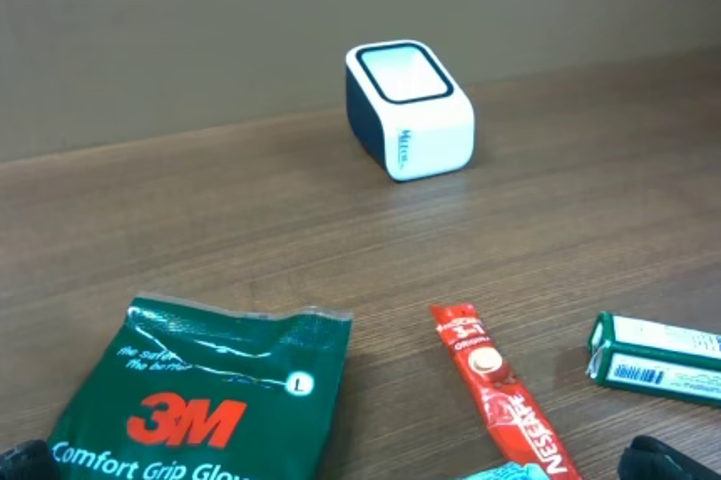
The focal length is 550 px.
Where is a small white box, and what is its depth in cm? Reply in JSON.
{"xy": [410, 109], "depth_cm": 46.2}
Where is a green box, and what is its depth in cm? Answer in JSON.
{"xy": [663, 360], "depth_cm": 28.1}
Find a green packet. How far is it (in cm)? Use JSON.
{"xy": [186, 442], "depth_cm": 25.3}
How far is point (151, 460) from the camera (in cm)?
24.7
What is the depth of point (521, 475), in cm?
22.4
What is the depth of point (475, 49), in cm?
65.0
